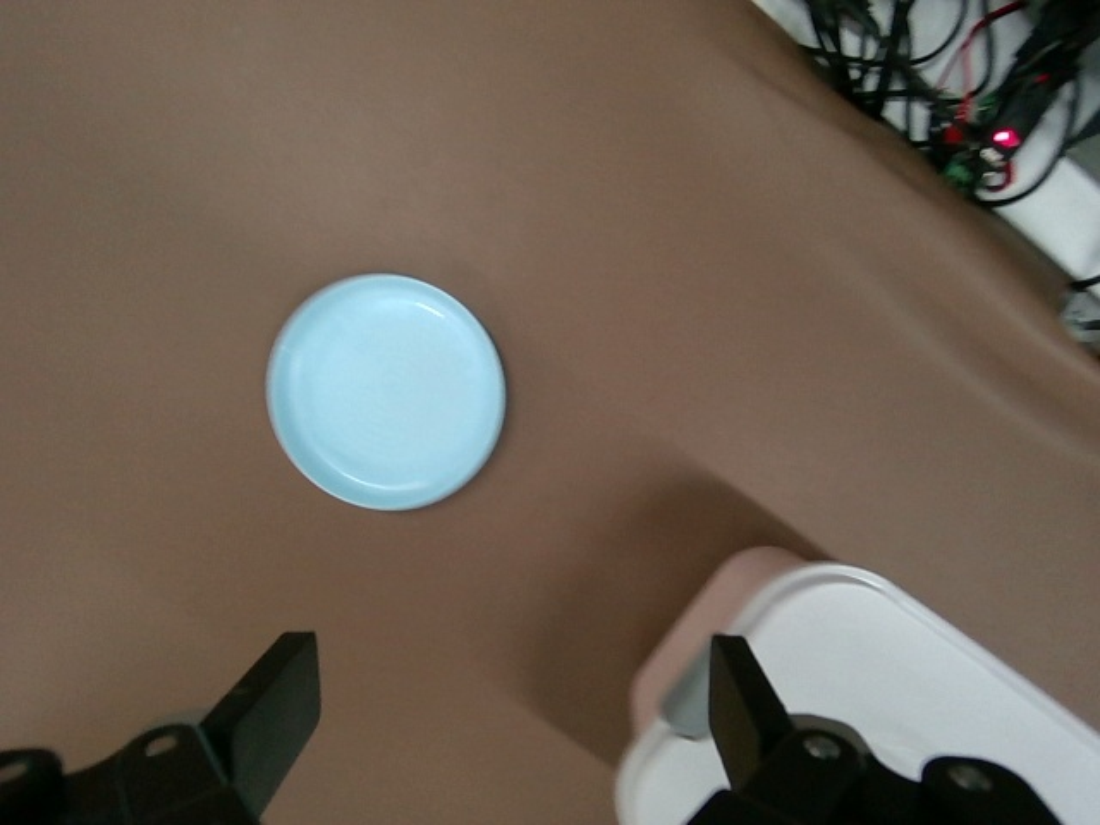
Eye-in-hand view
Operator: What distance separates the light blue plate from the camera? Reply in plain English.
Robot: The z-distance from the camera to the light blue plate is 536mm.
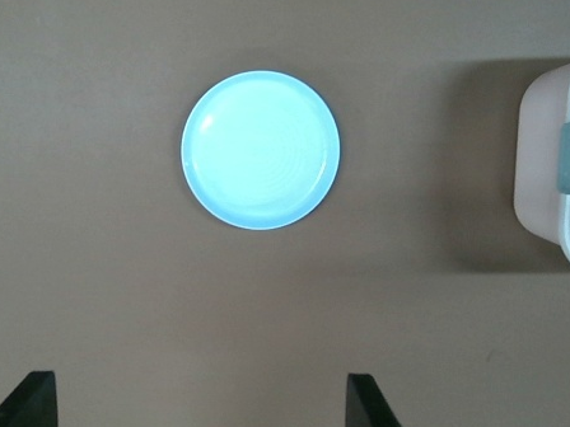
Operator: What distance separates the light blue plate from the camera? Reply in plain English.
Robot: The z-distance from the camera to the light blue plate is 588mm.
